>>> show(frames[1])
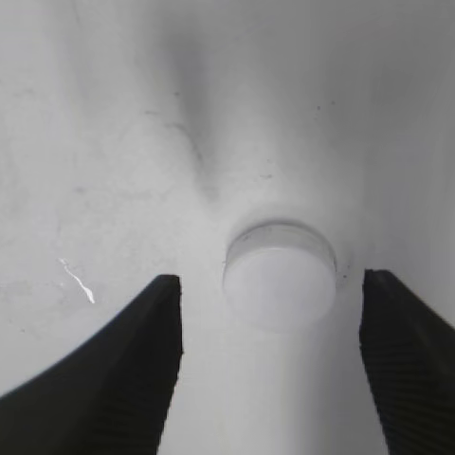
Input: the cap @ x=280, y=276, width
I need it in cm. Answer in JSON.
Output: {"answer_cm": 3.8}
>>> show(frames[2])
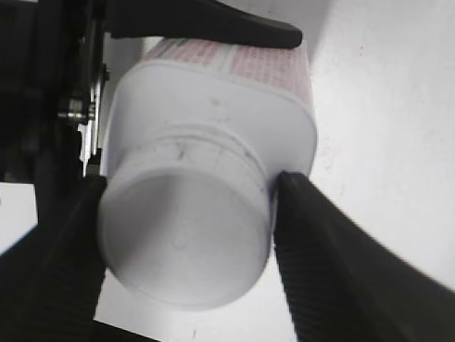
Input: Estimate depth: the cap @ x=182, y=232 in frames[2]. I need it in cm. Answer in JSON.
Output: {"answer_cm": 9.5}
